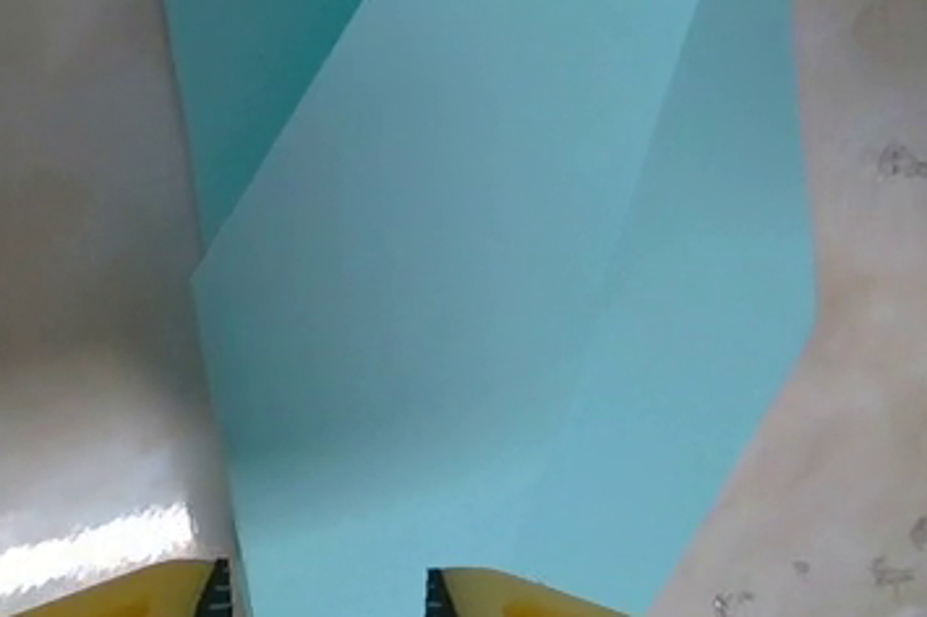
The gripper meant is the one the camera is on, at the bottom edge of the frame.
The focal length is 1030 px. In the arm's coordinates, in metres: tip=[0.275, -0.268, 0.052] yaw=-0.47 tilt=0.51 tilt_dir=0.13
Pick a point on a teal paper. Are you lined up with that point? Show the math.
Teal paper: pixel (500, 346)
Spot straight below the gripper: (237, 505)
Offset right in the image ≈ 0.028 m
Offset up in the image ≈ 0.019 m
Image right, in the arm's axes = (cos(yaw), sin(yaw)) = (cos(-0.47), sin(-0.47)) = (0.892, -0.453)
Image up, in the arm's axes = (-sin(yaw), cos(yaw)) = (0.453, 0.892)
Move = offset right × image right + offset up × image up = 0.028 × (0.892, -0.453) + 0.019 × (0.453, 0.892) = (0.034, 0.004) m
Goal = tip + move = (0.275, -0.268) + (0.034, 0.004) = (0.309, -0.264) m
Distance to move = √(0.034² + 0.004²) = 0.034 m
Lined up (within 0.02 m)? 0.034 ≥ 0.02, so no
